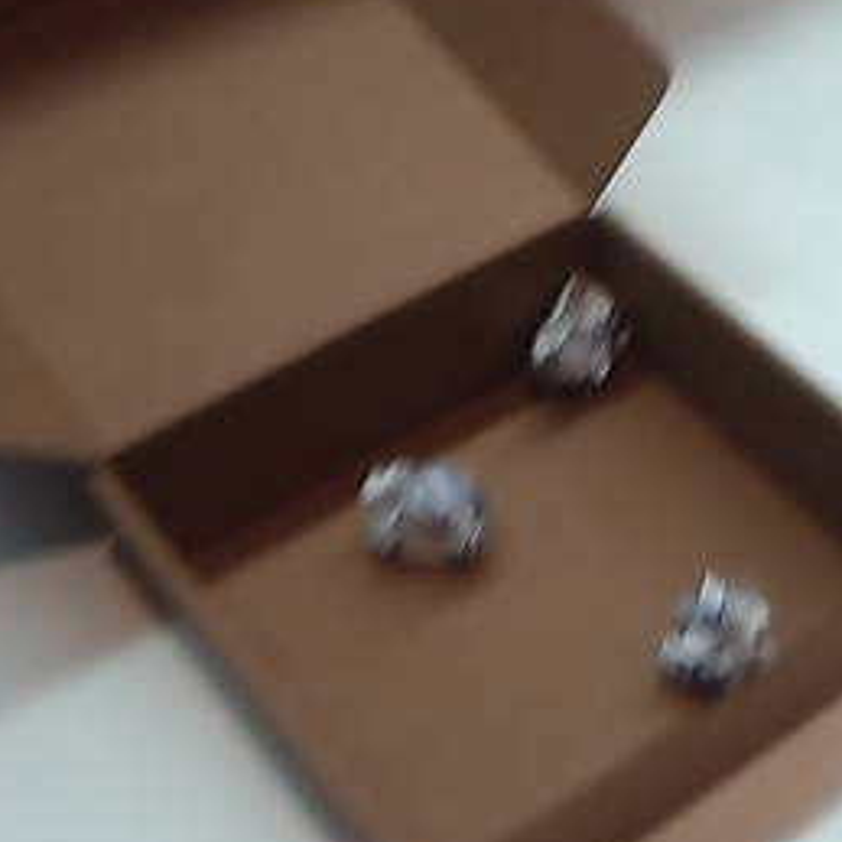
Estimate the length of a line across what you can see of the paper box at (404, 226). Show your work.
True size ~ 24.4 cm
Endpoints: (83, 457), (648, 51)
Apparent size = sqrt((648 - 83)**2 + (457 - 51)**2) = 696 px
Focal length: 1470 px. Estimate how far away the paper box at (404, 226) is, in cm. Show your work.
Depth = focal length * true size / apparent size = 1470 * 24.4 / 696 = 51.5 cm
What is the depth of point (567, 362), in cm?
54.7
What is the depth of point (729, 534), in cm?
52.3
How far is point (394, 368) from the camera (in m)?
0.526
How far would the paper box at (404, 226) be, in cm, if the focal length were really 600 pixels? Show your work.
Depth = focal length * true size / apparent size = 600 * 24.4 / 696 = 21.0 cm
